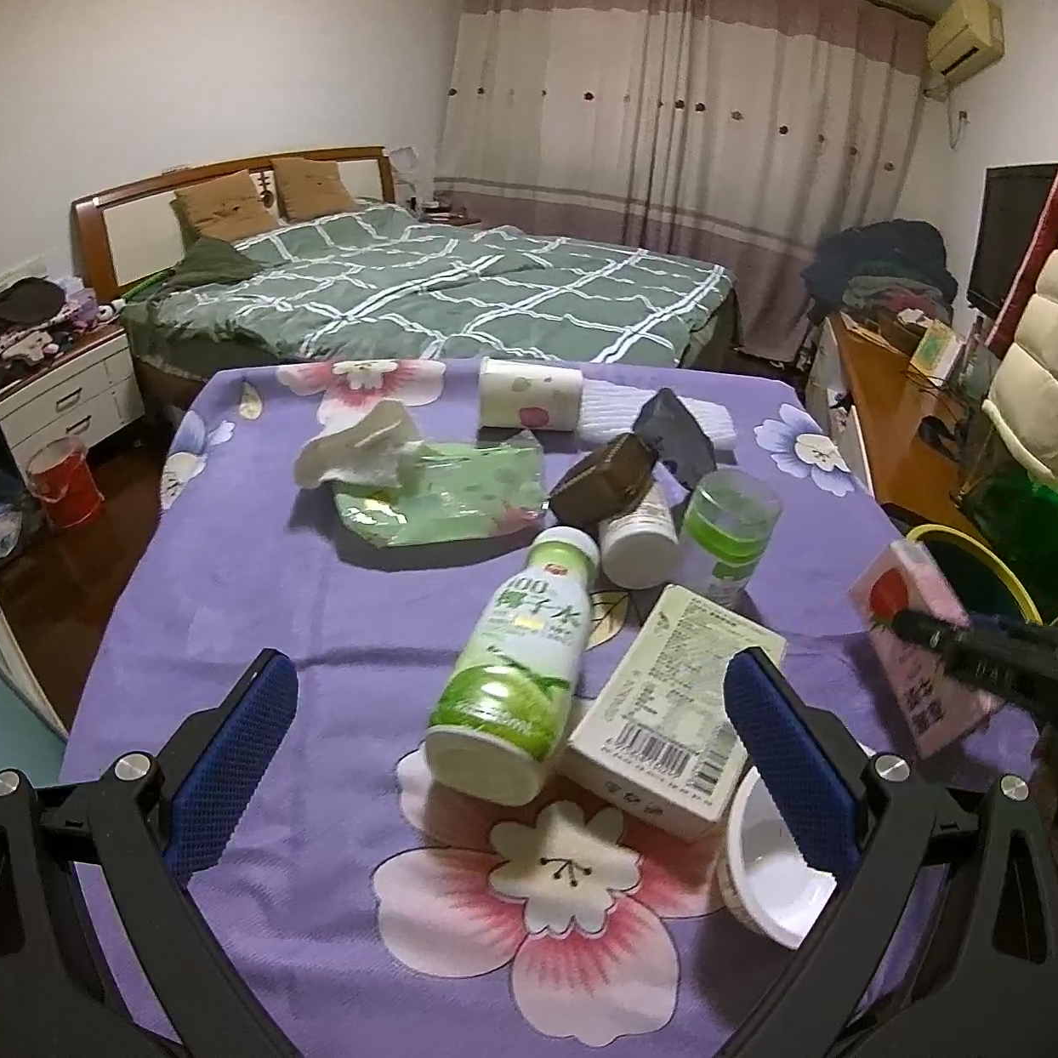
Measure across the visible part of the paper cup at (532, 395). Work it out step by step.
Actual size ~ 8.5 cm
Edge pixels: (479, 392), (582, 398)
Size in pixels = sqrt((582 - 479)**2 + (398 - 392)**2) = 103 px
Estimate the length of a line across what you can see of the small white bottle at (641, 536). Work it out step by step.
Actual size ~ 4.5 cm
Edge pixels: (600, 548), (674, 527)
Size in pixels = sqrt((674 - 600)**2 + (548 - 527)**2) = 77 px
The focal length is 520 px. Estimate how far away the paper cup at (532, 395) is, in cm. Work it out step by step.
Distance from the camera = focal length * actual size / size in pixels = 520 * 8.5 / 103 = 42.9 cm
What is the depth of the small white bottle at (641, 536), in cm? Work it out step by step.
Distance from the camera = focal length * actual size / size in pixels = 520 * 4.5 / 77 = 30.4 cm
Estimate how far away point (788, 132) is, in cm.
201.2
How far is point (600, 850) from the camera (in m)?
0.19
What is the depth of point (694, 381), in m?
0.53
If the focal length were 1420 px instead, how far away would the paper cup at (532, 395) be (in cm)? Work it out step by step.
Distance from the camera = focal length * actual size / size in pixels = 1420 * 8.5 / 103 = 117.2 cm
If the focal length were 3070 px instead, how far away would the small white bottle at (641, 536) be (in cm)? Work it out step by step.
Distance from the camera = focal length * actual size / size in pixels = 3070 * 4.5 / 77 = 179.4 cm
